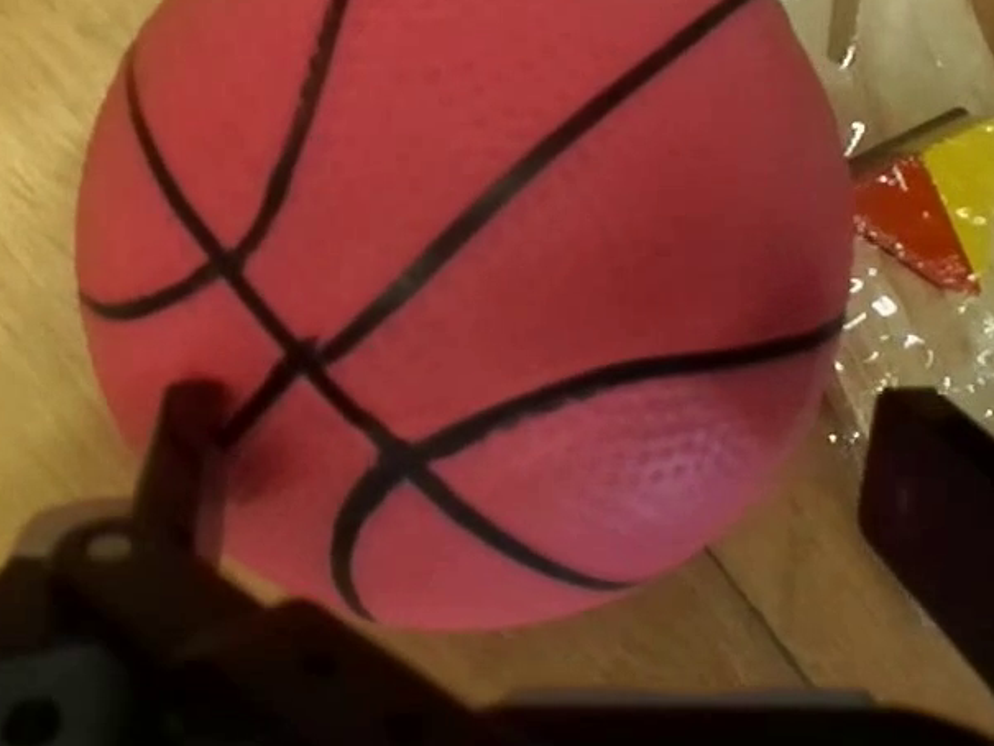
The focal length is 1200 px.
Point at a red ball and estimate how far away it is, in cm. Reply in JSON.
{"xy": [467, 201], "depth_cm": 14.5}
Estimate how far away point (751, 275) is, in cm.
15.2
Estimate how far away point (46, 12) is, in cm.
24.9
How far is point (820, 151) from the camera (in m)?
0.162
